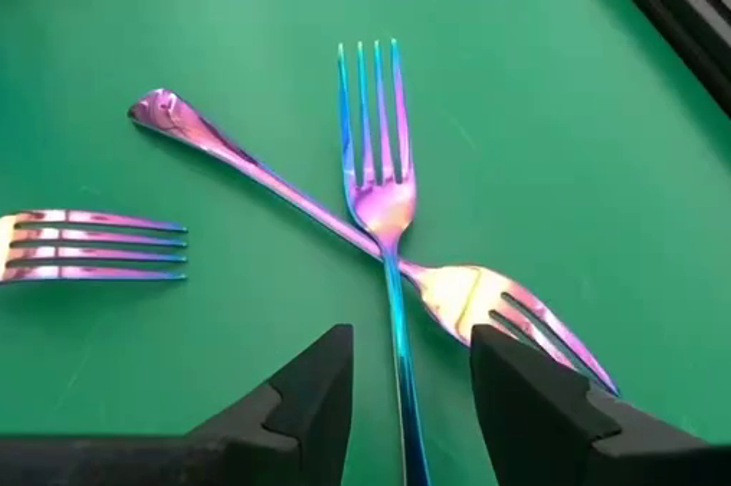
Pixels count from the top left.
Q1. What move in the plane perpendicular to the gripper's axis makes the tool tip face the iridescent fork seen at [382, 199] head-on?
A1. left: 0.6 cm, then up: 2.0 cm

Q2. Estimate how much forward motion is left before the fingertips draw level with the iridescent fork seen at [382, 199].
[A] 12.5 cm
[B] 26.0 cm
[C] 2.9 cm
[D] 6.0 cm
A2. D

